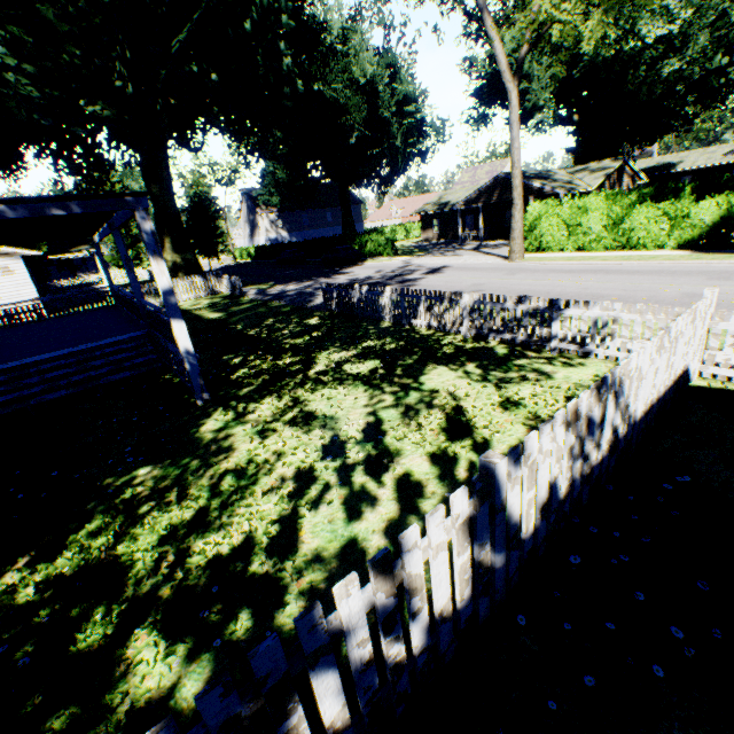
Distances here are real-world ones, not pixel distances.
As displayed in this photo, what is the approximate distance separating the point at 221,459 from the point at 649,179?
2710 inches

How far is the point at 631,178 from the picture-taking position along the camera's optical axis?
118 ft

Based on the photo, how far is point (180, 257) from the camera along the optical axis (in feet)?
85.0

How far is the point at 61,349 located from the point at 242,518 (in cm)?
1043

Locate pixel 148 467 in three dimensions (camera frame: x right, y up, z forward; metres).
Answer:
(-3.80, -1.74, 6.38)

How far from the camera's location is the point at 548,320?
850 centimetres

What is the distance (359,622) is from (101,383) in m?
10.7

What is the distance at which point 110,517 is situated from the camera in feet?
17.2

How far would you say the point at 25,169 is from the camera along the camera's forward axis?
2430 cm

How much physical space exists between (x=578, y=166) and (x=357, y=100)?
23.8 metres

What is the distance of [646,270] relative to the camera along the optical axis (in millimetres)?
15672

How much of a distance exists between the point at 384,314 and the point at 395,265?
1687 cm

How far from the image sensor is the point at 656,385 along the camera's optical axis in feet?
16.8

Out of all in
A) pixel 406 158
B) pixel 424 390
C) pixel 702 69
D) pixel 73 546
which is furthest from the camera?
pixel 406 158

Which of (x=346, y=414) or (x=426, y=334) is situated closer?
(x=346, y=414)

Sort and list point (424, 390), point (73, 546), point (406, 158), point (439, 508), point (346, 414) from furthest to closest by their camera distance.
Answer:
1. point (406, 158)
2. point (424, 390)
3. point (346, 414)
4. point (73, 546)
5. point (439, 508)

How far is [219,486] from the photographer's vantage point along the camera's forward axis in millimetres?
5605

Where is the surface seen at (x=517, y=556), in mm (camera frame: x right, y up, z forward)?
(1388, -1747, 3377)

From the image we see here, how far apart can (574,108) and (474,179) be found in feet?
108

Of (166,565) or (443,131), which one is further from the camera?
(443,131)

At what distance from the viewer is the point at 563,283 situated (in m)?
15.3

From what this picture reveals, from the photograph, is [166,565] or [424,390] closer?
[166,565]

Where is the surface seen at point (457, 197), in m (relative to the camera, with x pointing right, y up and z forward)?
(10.78, 20.25, 43.94)
